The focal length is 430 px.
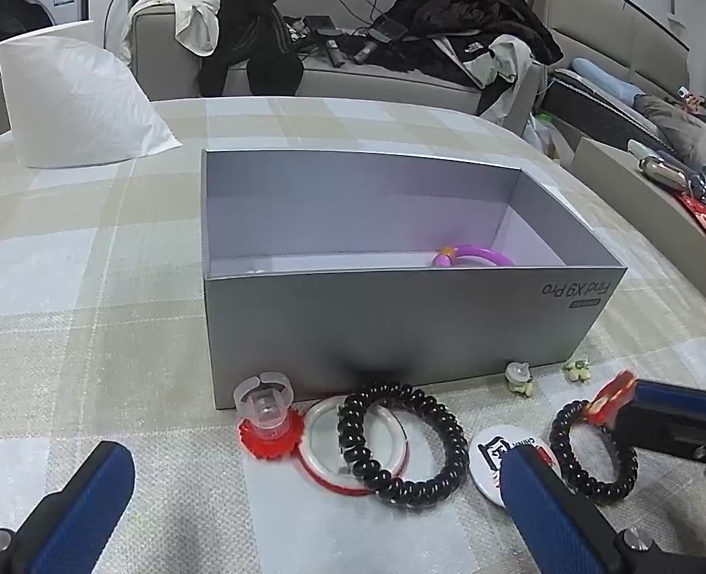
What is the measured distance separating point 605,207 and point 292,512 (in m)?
0.462

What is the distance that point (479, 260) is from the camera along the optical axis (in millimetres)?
261

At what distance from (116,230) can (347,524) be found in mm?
210

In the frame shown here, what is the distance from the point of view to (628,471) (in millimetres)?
153

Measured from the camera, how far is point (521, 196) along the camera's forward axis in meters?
0.240

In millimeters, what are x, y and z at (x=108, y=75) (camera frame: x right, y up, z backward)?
(-199, 186, -289)

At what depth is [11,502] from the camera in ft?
0.329

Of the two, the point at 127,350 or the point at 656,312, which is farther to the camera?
the point at 656,312

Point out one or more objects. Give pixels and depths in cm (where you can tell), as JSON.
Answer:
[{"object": "grey open box", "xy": [404, 307], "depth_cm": 14.2}, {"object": "purple ring", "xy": [463, 251]}, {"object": "red-rimmed bangle", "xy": [325, 447]}, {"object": "white bag", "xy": [77, 105], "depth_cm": 26.9}]

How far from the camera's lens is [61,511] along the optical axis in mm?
64

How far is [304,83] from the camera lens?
1110 millimetres

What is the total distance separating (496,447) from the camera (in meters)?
0.155

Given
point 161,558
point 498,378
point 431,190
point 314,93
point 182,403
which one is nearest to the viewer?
point 161,558

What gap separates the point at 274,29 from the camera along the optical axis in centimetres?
115.4

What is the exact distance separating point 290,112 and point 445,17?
1.185 metres

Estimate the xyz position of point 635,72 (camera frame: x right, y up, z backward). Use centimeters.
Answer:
(183.3, 141.0, -207.0)

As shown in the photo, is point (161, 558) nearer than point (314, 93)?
Yes

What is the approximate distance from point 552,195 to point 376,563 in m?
0.200
